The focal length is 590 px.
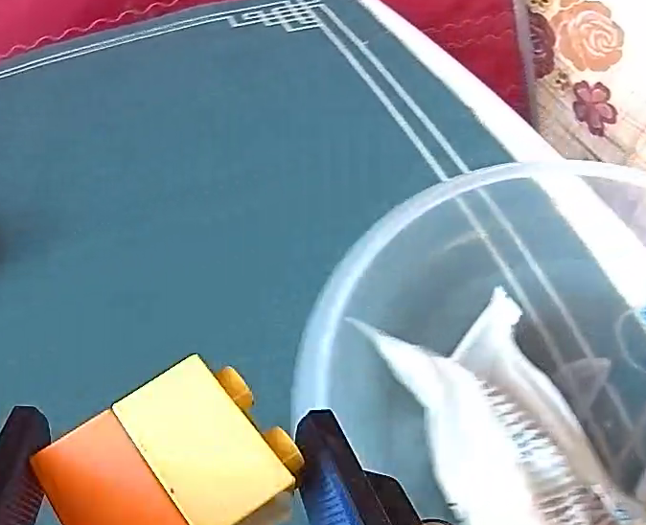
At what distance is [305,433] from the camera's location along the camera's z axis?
0.355ft

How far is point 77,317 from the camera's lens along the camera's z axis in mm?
248

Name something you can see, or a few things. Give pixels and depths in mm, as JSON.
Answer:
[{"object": "bowl", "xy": [360, 308], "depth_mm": 209}, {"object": "tilted brick", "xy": [169, 481], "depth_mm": 93}]

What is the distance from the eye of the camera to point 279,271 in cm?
26.4

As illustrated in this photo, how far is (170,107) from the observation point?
0.38 m

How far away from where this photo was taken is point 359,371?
0.20m

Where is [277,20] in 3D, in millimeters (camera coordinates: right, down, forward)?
(-31, -205, 475)

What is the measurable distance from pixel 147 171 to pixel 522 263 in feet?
0.69

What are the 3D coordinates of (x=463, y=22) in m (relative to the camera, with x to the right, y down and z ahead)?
(0.197, -0.306, 0.716)

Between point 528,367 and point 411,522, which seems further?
point 528,367

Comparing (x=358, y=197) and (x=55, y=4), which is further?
(x=55, y=4)

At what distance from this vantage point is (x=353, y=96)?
37.2 cm

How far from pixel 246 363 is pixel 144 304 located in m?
0.06

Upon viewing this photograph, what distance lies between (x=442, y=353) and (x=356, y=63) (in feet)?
0.82

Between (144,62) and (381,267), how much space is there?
0.32 metres

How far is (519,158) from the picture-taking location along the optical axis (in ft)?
1.04

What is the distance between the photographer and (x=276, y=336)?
0.780ft

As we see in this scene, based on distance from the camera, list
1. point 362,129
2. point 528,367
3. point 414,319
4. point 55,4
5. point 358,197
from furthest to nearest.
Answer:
1. point 55,4
2. point 362,129
3. point 358,197
4. point 414,319
5. point 528,367
